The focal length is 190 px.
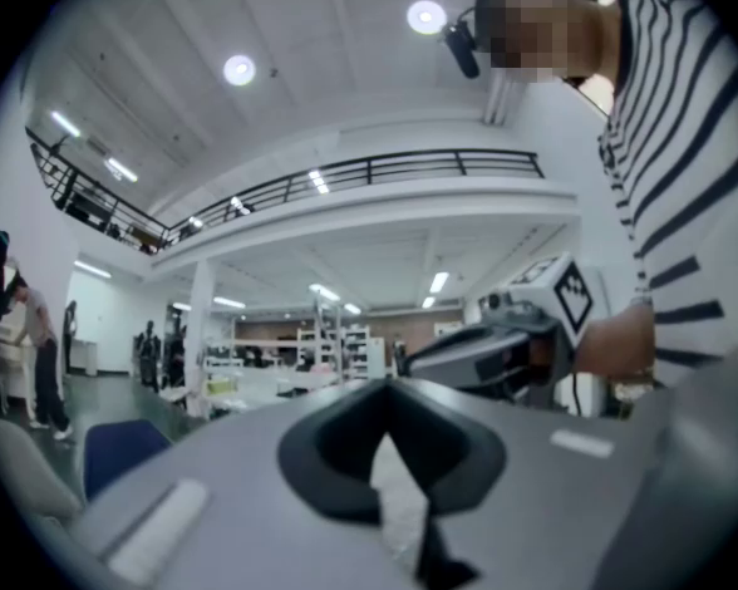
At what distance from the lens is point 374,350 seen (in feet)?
21.78

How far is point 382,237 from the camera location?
106.74 inches

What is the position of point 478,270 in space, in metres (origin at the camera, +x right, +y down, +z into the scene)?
(2.576, -0.562, 4.001)

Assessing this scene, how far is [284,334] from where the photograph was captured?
7.18 metres

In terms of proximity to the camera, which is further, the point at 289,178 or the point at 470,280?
the point at 470,280

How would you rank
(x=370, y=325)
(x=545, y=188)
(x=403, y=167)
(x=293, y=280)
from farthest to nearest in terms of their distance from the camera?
(x=370, y=325)
(x=293, y=280)
(x=403, y=167)
(x=545, y=188)

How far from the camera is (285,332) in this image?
718.7 centimetres

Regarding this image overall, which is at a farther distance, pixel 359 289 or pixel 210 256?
pixel 359 289

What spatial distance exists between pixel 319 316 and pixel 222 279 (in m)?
3.64

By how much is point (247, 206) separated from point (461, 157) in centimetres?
353.8

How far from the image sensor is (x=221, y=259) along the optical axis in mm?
2467

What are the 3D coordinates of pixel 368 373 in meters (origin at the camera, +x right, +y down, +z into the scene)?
(-0.042, 2.791, 6.478)

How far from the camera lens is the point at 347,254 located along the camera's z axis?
10.427ft

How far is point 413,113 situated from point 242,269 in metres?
4.44

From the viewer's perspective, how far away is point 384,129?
2696 mm

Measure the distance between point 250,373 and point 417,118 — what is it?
4955mm

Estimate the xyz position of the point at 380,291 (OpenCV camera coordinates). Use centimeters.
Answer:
(33.4, -8.7, 530.3)

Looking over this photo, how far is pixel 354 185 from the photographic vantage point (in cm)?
233.6

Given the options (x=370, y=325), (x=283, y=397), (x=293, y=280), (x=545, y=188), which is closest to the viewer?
(x=545, y=188)

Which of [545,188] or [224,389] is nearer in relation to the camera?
[545,188]

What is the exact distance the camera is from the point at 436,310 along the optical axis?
6.53 m

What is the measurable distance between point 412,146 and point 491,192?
64.29 inches

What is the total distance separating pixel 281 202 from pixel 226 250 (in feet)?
3.40
